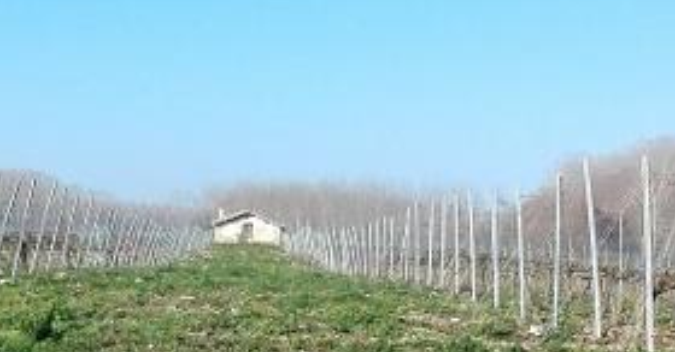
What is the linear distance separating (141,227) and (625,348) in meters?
55.1

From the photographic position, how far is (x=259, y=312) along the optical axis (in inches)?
933

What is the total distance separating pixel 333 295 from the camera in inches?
1140

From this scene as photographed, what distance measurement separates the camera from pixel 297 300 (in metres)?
26.9

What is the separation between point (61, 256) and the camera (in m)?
49.0

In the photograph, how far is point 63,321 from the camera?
20.4 meters

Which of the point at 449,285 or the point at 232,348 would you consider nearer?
the point at 232,348

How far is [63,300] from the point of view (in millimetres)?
25479

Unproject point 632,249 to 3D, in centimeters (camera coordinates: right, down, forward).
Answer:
(887, 222, 4556)

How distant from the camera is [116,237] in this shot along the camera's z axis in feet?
185

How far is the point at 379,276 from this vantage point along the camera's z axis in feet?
151

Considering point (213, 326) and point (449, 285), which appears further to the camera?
point (449, 285)

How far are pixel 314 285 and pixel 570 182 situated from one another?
10328mm

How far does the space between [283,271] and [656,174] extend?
13895 mm

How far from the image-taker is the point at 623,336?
839 inches

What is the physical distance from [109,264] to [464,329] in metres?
31.0

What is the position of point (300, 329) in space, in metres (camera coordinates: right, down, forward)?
(-0.51, 2.08, 20.20)

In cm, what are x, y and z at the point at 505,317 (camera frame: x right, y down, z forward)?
(275, 232, 2475)

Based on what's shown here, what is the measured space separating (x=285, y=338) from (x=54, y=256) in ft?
98.9

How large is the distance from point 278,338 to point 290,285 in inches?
557
